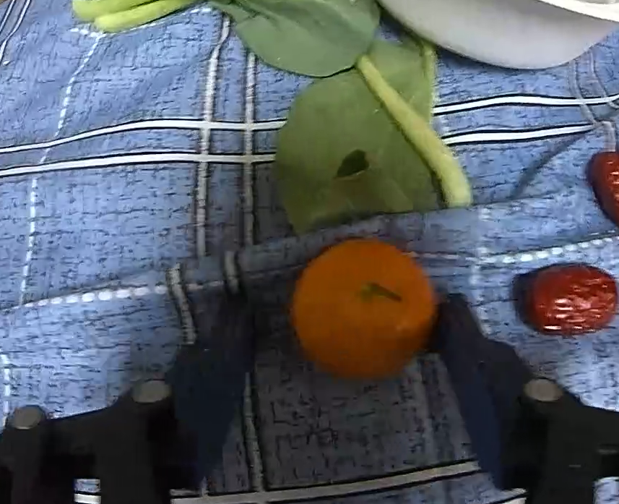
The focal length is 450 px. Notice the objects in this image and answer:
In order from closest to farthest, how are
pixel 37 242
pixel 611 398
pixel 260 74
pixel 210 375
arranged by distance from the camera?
pixel 210 375
pixel 611 398
pixel 37 242
pixel 260 74

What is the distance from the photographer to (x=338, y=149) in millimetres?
144

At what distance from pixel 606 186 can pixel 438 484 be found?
0.111 meters

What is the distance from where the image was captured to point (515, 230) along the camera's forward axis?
4.78 inches

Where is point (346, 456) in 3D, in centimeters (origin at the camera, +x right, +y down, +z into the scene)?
(0.9, 5.5, 11.1)

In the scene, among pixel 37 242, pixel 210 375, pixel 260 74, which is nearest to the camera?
pixel 210 375

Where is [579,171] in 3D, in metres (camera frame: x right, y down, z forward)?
(0.096, -0.027, 0.136)

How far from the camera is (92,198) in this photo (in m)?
0.143

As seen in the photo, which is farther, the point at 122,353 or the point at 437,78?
the point at 437,78

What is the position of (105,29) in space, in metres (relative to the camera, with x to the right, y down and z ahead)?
(-0.101, -0.102, 0.178)

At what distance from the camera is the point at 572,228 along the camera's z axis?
12.9 cm

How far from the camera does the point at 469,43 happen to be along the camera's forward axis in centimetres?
14.1

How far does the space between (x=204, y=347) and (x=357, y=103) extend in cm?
10.0

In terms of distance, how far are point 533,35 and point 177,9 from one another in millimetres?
158

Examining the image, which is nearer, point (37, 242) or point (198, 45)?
point (37, 242)

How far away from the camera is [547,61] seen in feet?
0.468

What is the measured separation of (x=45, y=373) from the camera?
0.120 m

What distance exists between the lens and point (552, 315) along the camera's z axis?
0.364 ft

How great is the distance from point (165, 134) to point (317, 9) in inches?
2.98

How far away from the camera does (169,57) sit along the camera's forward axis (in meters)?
0.169

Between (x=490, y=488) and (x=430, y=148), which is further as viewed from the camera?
(x=430, y=148)

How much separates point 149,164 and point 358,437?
0.364 ft

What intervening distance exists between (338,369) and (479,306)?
0.157 ft
